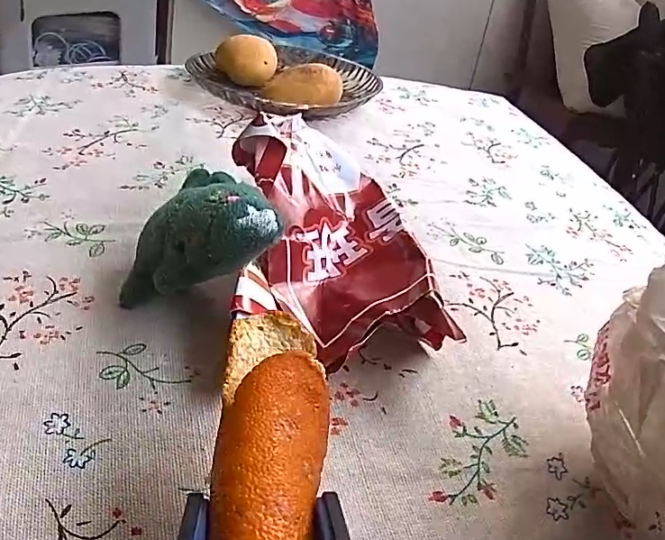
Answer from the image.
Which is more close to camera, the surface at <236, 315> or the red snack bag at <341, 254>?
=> That would be the surface at <236, 315>.
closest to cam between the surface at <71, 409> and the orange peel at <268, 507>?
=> The nearer one is the orange peel at <268, 507>.
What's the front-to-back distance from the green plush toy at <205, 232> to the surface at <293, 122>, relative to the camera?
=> About 6.0 cm further away.
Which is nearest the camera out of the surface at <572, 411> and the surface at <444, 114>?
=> the surface at <572, 411>
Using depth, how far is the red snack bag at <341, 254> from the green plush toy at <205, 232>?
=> About 6.5 cm.
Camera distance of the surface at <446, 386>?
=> Its depth is about 20.2 cm.
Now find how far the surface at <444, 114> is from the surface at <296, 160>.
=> About 27.1 cm, straight-line.
